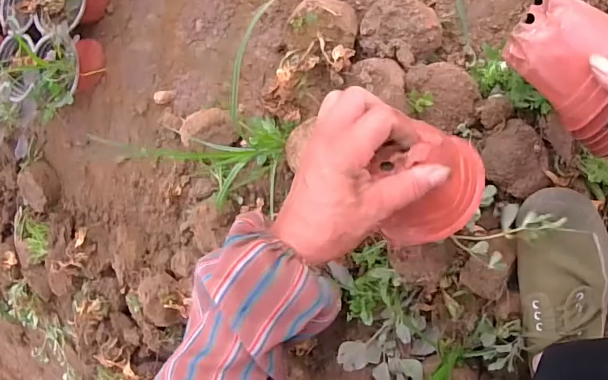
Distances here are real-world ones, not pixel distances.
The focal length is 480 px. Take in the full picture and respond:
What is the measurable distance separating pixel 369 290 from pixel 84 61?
0.447m

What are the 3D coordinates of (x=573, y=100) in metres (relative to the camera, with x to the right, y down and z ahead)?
(0.181, -0.067, 0.291)

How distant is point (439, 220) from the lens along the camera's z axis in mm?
356

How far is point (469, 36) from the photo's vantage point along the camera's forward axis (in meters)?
0.443

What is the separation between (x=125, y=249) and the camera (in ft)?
2.022

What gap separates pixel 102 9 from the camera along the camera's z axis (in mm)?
576

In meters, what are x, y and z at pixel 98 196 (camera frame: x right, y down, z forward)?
(-0.307, 0.002, 0.671)

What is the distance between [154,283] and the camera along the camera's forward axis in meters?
0.589

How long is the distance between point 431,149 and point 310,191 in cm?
8.7

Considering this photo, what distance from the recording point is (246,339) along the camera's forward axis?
298 millimetres

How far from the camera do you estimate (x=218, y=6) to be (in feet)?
1.747

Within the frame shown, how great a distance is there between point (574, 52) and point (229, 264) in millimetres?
259

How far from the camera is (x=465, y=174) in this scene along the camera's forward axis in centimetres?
34.8

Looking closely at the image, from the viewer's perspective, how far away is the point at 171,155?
1.958 ft

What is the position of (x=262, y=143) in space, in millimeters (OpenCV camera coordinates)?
(-40, -44, 459)
